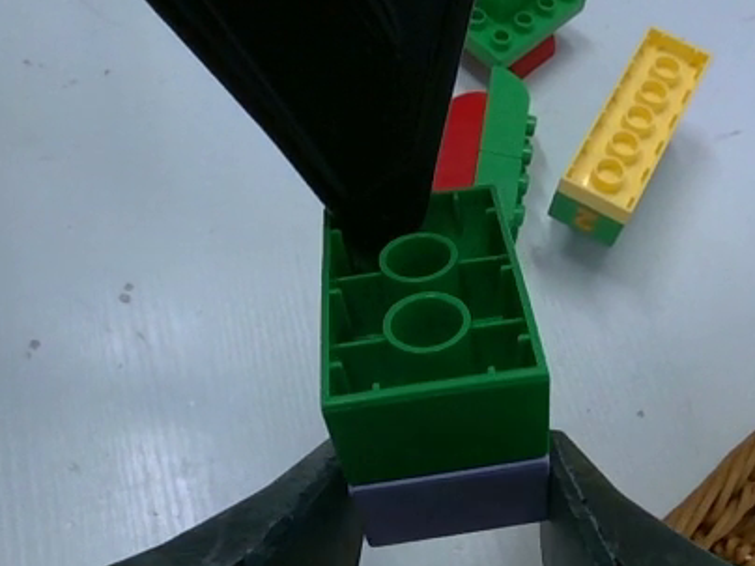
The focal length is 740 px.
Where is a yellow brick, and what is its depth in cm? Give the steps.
Position in the image: (632, 135)
Edge pixels: (603, 108), (668, 141)
Size in the image = √((668 - 603)² + (141 - 108)²) = 73 px
True size ≈ 3.1 cm
Distance from the camera = focal length × true size / size in the image = 740 × 3.1 / 73 = 31.4 cm
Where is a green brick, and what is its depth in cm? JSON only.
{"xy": [427, 331], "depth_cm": 11.6}
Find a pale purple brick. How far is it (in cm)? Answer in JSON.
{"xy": [449, 494], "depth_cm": 11.9}
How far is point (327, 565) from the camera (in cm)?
10.8
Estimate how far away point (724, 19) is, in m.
0.402
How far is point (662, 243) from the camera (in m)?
0.345
